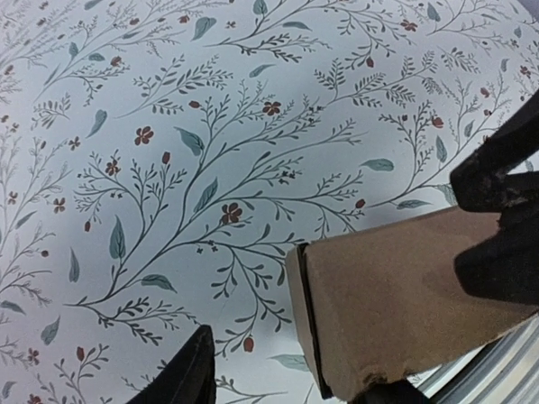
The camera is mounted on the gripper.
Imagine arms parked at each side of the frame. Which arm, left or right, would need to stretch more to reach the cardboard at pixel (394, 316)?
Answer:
Left.
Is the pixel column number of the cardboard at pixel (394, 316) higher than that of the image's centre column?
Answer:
Yes.
